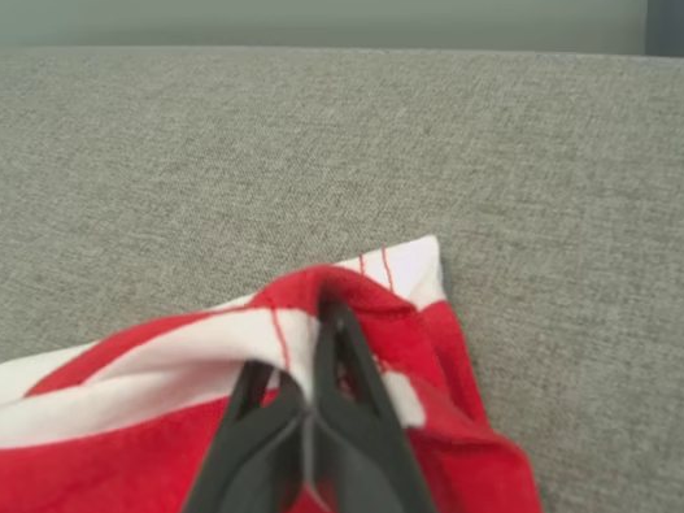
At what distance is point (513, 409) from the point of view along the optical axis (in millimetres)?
108

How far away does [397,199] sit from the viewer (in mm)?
137

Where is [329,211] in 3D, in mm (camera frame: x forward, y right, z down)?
(140, -3, -10)

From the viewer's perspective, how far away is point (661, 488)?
0.309ft

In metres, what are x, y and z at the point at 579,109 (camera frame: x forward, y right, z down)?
(0.133, 0.047, -0.029)

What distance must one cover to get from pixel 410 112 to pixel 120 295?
0.256ft

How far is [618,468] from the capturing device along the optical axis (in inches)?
3.82

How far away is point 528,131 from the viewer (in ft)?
0.439

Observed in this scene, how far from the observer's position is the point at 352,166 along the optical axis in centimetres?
14.2

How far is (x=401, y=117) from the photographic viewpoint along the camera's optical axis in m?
0.145

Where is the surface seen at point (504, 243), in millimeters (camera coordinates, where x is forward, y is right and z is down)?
(122, 30, -2)

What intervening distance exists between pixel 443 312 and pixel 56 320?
0.091 m

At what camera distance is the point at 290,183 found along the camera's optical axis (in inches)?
5.69

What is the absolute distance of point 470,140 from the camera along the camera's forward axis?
0.136 m

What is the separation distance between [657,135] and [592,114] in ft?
0.041

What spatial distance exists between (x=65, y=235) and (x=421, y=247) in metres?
0.093
